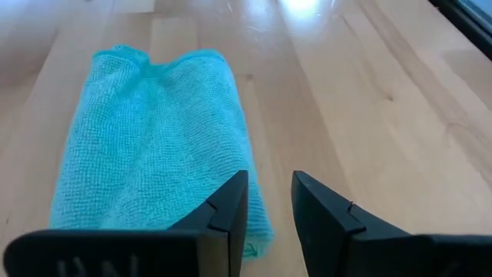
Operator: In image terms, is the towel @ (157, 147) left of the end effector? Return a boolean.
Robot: true
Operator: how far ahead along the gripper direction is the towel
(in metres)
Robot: 0.049 meters
